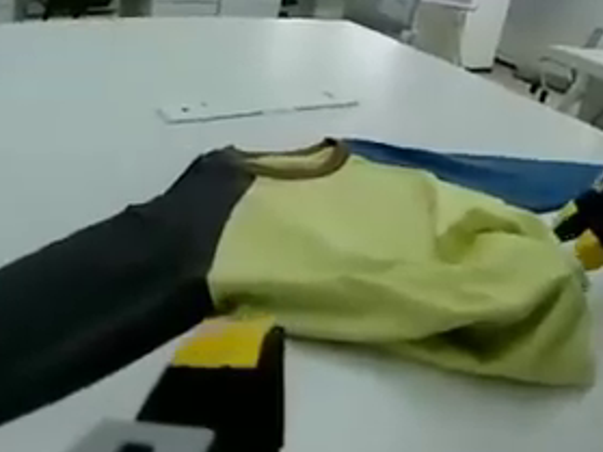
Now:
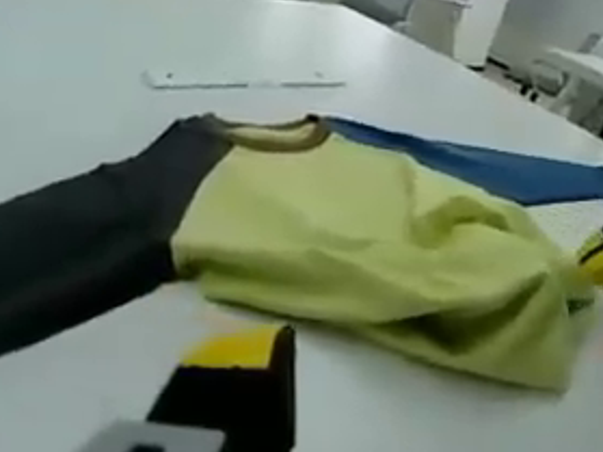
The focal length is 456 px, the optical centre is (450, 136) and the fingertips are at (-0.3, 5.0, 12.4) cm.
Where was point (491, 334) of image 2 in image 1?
[521, 340]
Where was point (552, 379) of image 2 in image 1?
[579, 377]
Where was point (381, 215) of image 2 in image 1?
[405, 233]
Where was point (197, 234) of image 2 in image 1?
[231, 269]
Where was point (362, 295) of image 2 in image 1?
[394, 314]
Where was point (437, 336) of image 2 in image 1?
[470, 346]
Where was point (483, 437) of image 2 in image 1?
[515, 441]
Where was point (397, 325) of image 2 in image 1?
[431, 340]
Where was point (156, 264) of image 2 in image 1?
[193, 302]
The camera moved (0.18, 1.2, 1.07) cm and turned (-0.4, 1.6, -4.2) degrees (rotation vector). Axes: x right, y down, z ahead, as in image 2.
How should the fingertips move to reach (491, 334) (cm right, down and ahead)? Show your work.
Same point in image 1: (521, 340)
Lens distortion: too large to triangulate
Depth by eye ≈ 24.2 cm
Right of the camera ≈ 2.3 cm
Down from the camera ≈ 11.2 cm
From the fingertips = (right, down, depth) − fingertips = (2.3, 11.2, 24.2) − (-0.3, 5.0, 12.4) = (2.6, 6.2, 11.8) cm
If I closed now, would that point be between the fingertips? no
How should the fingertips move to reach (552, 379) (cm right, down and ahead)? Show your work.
Same point in image 1: (579, 377)
Lens distortion: too large to triangulate
Depth by eye ≈ 25.3 cm
Right of the camera ≈ 6.4 cm
Down from the camera ≈ 15.3 cm
From the fingertips = (right, down, depth) − fingertips = (6.4, 15.3, 25.3) − (-0.3, 5.0, 12.4) = (6.7, 10.3, 12.9) cm
If I closed now, would that point be between the fingertips? no
